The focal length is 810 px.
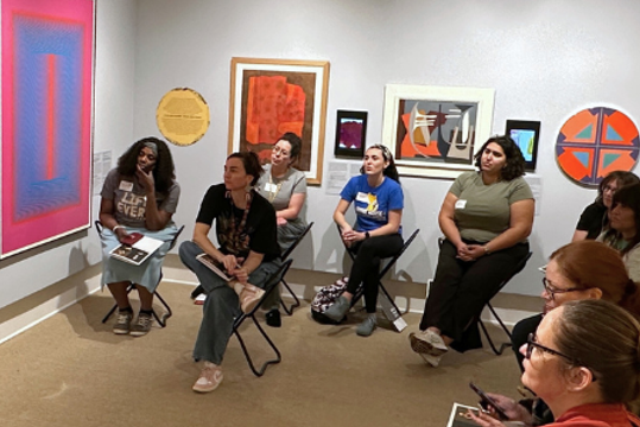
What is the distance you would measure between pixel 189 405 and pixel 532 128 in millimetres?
3381

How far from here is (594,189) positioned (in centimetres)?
612

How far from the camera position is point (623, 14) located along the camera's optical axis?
235 inches

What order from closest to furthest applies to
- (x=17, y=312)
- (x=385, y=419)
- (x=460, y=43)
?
(x=385, y=419), (x=17, y=312), (x=460, y=43)

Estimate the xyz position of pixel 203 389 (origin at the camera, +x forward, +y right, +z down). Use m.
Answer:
(4.44, -0.65, 0.99)

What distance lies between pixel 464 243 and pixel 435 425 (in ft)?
5.48

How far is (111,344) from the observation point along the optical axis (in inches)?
203

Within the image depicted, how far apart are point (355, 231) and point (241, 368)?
164cm

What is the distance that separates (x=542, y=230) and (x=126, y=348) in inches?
126

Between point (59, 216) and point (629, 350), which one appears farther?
point (59, 216)

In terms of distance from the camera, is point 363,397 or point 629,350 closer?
point 629,350

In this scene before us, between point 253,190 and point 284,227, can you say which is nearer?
point 253,190

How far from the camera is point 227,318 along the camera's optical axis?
4.61 m

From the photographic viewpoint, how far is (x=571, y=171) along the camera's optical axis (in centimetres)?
613

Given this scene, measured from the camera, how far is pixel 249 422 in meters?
4.10

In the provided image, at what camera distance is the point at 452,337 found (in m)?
5.48

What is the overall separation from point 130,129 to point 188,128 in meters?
0.50

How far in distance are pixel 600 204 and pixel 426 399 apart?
1570mm

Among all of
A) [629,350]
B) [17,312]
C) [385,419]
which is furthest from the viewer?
[17,312]

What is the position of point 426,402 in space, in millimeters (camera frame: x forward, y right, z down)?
(4597, 599, 1076)

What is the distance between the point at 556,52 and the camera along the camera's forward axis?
6091mm

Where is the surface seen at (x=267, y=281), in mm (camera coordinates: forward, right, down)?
(5011, -330, 428)

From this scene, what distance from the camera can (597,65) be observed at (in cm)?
604
